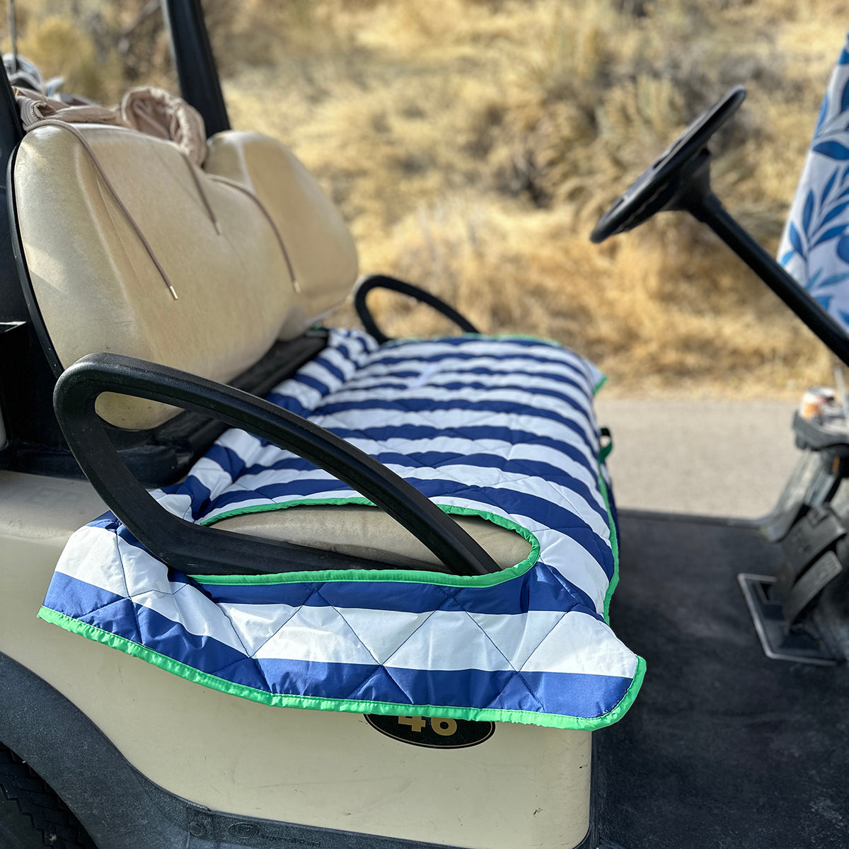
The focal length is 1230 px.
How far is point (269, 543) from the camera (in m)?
1.27
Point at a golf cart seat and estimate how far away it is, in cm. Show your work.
Pixel: (232, 511)
Endpoints: (15, 171), (605, 723)
Span in the image = √((605 - 15)² + (723 - 171)²) = 808 px
Physical span ≈ 87.3 cm
Distance from the camera = focal length · physical span / span in the image = 1230 · 87.3 / 808 = 132.9 cm
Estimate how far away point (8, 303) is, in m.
1.39
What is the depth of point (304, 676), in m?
1.20
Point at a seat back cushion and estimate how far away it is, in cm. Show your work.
Pixel: (183, 245)
Endpoints: (18, 224), (351, 285)
Span in the image = √((351 - 18)² + (285 - 224)²) = 339 px
Physical span ≈ 41.2 cm
Distance from the camera = focal length · physical span / span in the image = 1230 · 41.2 / 339 = 149.5 cm
